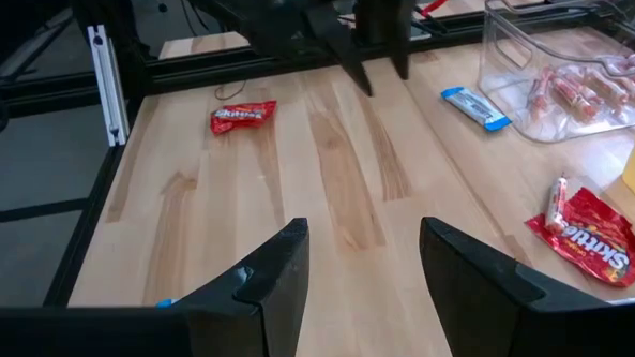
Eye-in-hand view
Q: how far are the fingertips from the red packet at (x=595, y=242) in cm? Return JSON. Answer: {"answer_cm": 26.8}
